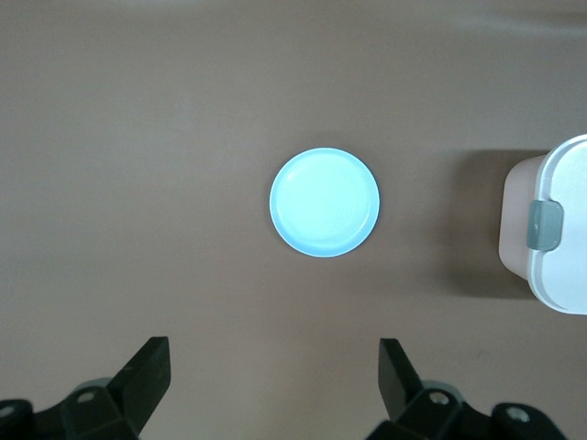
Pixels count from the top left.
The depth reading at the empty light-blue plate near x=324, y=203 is 613mm.
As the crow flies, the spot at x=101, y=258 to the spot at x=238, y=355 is 308mm.
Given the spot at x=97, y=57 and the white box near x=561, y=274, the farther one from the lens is the spot at x=97, y=57.
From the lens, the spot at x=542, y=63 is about 578mm away.
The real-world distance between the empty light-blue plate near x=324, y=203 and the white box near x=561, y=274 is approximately 352mm.
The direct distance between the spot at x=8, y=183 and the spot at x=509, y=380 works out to 979mm.
